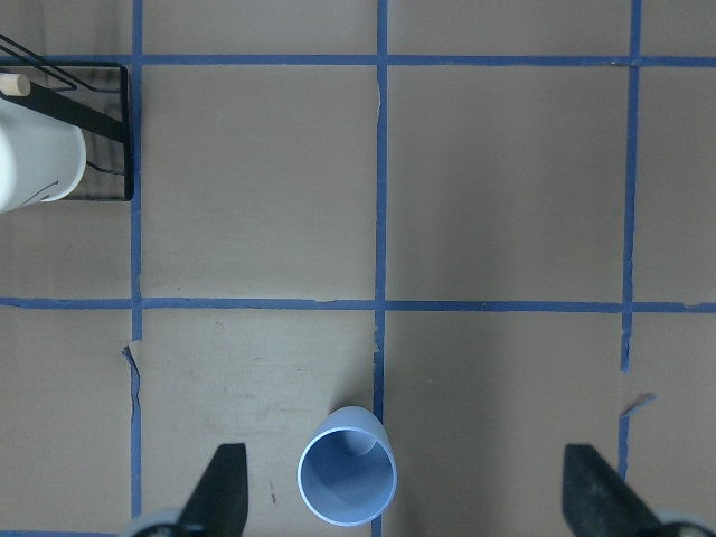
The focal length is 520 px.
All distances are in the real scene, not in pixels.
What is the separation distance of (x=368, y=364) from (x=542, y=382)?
17.1cm

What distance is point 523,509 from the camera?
0.51 meters

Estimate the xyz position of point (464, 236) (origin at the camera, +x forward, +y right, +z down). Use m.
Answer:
(0.508, 0.102, -0.033)

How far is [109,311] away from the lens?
0.52m

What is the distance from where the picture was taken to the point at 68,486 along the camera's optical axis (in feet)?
1.72

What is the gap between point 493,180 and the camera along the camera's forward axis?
506mm

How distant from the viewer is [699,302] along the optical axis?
0.50 metres

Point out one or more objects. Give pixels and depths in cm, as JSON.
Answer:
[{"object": "cup", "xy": [348, 482], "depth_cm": 46.7}]

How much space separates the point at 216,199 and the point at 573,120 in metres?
0.36

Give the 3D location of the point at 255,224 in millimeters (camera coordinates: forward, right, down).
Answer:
(513, -104, -46)

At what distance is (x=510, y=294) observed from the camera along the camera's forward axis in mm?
509

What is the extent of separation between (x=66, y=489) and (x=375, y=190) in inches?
17.08

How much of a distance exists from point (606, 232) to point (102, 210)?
49.7 cm

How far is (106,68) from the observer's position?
0.51 m

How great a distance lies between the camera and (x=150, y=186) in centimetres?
51.4
